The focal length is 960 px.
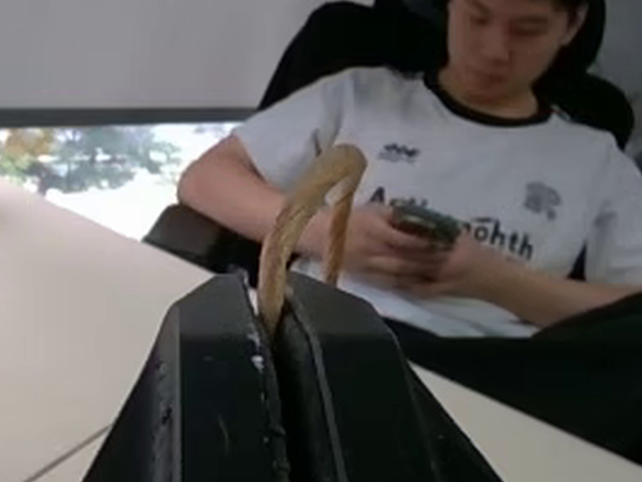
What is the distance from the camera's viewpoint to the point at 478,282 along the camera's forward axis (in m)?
1.01

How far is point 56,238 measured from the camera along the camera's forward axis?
2.475ft

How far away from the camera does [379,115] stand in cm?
104.8

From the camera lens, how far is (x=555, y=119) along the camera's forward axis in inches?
41.24

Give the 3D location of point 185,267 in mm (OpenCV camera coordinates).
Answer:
(-117, 23, 818)

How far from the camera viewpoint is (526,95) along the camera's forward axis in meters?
1.03

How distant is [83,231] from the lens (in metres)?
0.80

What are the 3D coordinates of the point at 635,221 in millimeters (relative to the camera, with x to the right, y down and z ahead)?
(319, -20, 1047)

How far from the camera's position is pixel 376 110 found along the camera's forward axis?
1.05 metres

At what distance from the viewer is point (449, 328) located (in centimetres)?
101.0

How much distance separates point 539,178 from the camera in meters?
1.04

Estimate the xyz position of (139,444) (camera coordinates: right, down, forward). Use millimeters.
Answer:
(-13, 15, 69)
